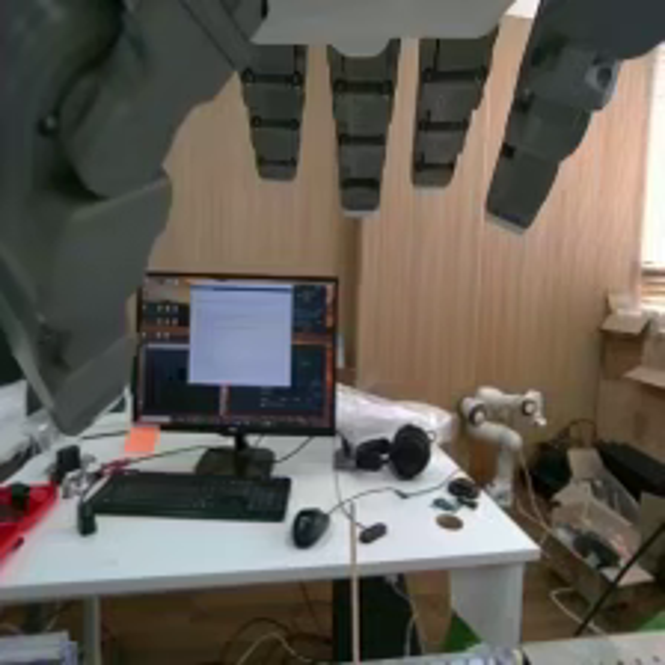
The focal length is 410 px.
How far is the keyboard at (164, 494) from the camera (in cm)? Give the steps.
True size ≈ 42.2 cm
Edges: (99, 491), (286, 501)
Apparent size = √((286 - 99)² + (501 - 491)²) = 187 px
Distance from the camera = focal length · true size / apparent size = 410 · 42.2 / 187 = 92.5 cm
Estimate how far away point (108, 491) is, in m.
0.917
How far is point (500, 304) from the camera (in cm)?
281.7
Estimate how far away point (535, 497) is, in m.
2.792
